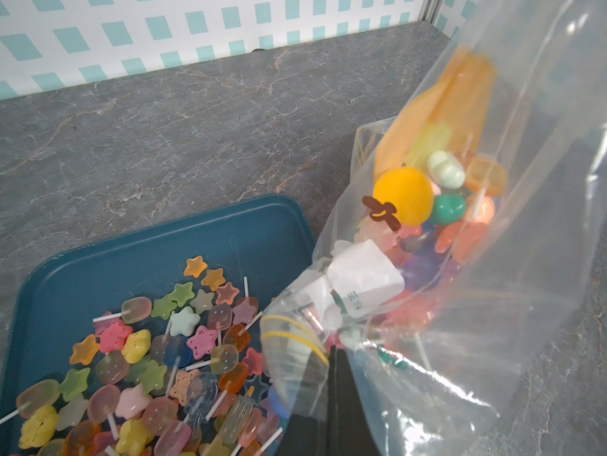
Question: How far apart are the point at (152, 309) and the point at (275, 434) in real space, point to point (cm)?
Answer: 15.1

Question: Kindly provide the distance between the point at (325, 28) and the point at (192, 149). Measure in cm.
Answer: 40.7

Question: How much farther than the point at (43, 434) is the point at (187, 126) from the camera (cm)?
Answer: 17.6

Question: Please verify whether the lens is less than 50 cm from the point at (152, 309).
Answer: yes

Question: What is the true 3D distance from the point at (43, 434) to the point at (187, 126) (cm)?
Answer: 32.6

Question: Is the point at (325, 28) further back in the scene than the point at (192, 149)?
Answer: yes

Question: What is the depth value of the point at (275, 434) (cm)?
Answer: 20.7

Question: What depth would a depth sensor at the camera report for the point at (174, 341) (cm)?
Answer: 23.2

